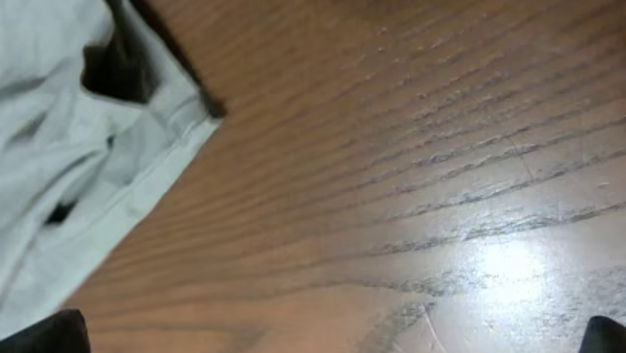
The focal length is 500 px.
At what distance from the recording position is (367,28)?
5.93 inches

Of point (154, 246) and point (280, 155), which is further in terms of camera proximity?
point (154, 246)

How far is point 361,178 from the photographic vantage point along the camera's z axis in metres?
0.169

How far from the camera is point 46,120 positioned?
9.43 inches

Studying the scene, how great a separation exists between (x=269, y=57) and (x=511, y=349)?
12.7 cm

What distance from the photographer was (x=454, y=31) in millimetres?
138

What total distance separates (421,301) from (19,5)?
210 mm

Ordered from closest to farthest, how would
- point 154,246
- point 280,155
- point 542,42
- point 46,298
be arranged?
point 542,42 → point 280,155 → point 154,246 → point 46,298

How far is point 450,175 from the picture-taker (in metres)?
0.153

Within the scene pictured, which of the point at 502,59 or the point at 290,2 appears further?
the point at 290,2

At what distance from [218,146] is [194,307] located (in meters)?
0.086

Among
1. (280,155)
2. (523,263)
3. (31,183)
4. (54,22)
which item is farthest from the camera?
(31,183)

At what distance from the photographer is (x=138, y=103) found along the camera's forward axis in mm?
206

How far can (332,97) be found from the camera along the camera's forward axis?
16.5 cm

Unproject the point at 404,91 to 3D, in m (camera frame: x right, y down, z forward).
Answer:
(0.028, -0.026, 0.151)

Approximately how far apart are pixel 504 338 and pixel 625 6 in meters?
0.106

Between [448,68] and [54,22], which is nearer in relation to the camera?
[448,68]

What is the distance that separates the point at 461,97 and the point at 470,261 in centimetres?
5.3

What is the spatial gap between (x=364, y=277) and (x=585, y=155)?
86 millimetres

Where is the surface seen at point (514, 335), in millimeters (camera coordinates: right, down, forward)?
(66, 52, 159)

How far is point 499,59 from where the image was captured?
0.442 ft

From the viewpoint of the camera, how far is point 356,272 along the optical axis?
0.183 metres

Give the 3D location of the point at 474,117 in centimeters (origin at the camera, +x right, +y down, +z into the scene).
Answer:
(4.7, -1.7, 14.3)
